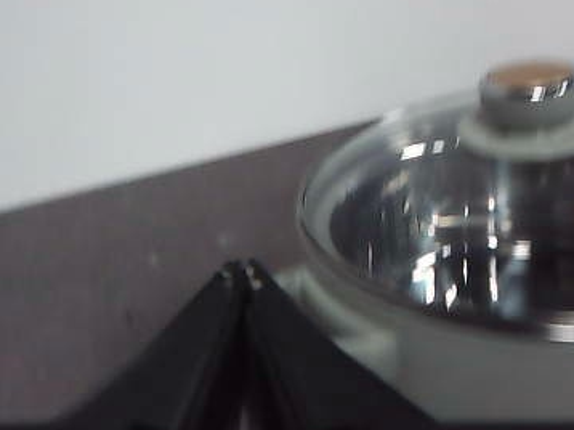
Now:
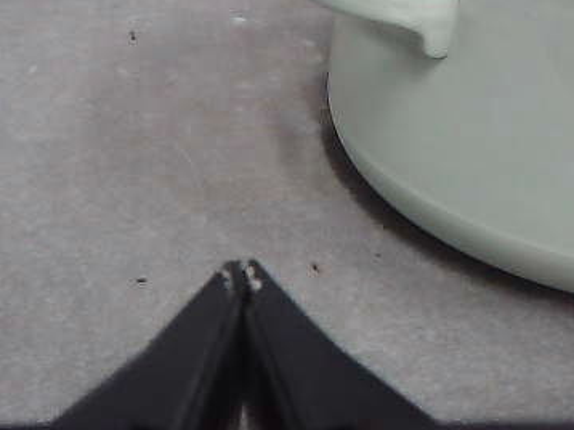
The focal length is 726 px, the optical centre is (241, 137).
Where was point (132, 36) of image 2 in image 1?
[127, 316]
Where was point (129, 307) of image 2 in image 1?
out of view
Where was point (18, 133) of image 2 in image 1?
out of view
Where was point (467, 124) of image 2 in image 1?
out of view
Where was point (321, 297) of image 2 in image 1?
out of view
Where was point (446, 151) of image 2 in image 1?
out of view
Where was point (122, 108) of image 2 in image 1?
hidden
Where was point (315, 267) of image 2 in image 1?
out of view
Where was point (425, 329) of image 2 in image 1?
out of view
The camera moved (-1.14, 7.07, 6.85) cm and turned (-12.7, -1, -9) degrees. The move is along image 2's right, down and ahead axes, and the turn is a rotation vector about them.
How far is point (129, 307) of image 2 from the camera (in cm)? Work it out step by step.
Same point in image 1: out of view, so can't triangulate
Estimated depth ≈ 29.4 cm
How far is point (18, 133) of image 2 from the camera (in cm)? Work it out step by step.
Same point in image 1: out of view, so can't triangulate
Estimated depth ≈ 40.7 cm
